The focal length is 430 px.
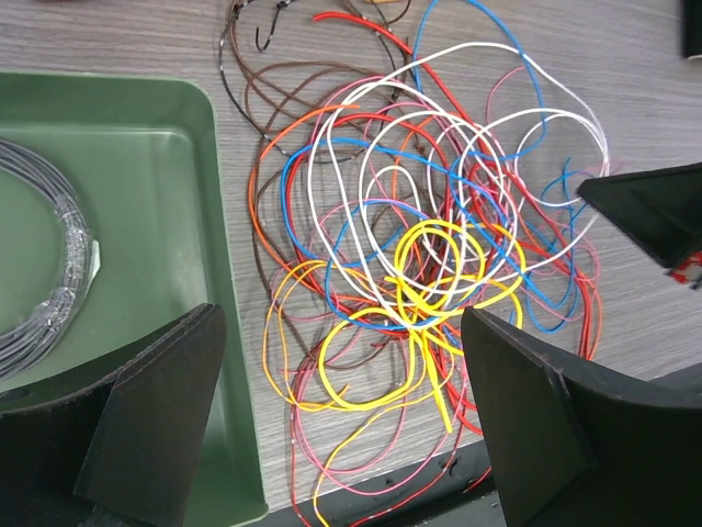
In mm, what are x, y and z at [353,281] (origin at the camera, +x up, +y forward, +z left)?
(-10, 282, -1)

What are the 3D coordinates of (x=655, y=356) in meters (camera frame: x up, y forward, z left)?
(-0.091, 0.429, -0.305)

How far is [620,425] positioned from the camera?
2.50 inches

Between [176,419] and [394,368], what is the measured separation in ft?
0.670

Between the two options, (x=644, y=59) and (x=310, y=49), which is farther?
(x=644, y=59)

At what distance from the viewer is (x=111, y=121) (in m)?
0.218

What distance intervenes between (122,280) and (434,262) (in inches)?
7.73

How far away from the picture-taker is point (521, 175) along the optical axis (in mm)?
354

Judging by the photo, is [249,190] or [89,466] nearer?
[89,466]

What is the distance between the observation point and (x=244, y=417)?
0.696ft

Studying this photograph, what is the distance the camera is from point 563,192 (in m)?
0.376

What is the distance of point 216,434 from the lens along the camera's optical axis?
0.241 meters

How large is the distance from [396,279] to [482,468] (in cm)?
18.7

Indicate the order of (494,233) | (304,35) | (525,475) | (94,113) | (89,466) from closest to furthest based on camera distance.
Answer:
(89,466) < (525,475) < (94,113) < (304,35) < (494,233)

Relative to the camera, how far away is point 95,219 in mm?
220

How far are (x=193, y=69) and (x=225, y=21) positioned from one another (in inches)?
1.47

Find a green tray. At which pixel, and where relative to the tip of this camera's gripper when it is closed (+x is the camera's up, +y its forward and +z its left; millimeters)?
[143,165], offset (72, 81, 109)

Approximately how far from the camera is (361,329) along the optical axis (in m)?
0.283
